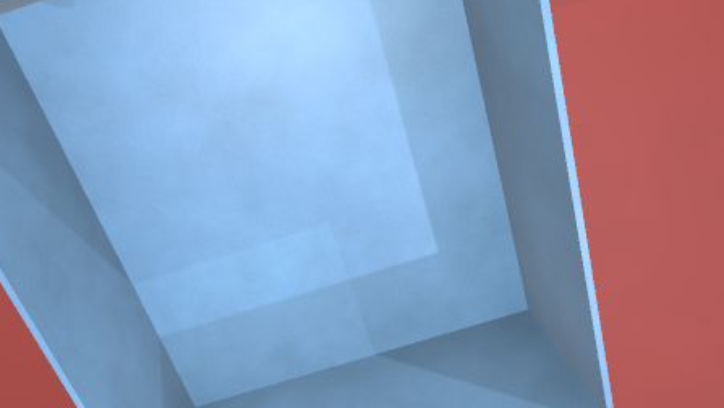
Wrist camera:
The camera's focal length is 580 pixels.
**Estimate the camera's range to the bin seen at (279, 180).**
9.3 inches.

**Estimate the camera's range to pixel (383, 369).**
10.5 inches.

**Estimate the camera's range to pixel (94, 12).**
7.9 inches.

**Estimate the camera's range to pixel (153, 143).**
8.7 inches.

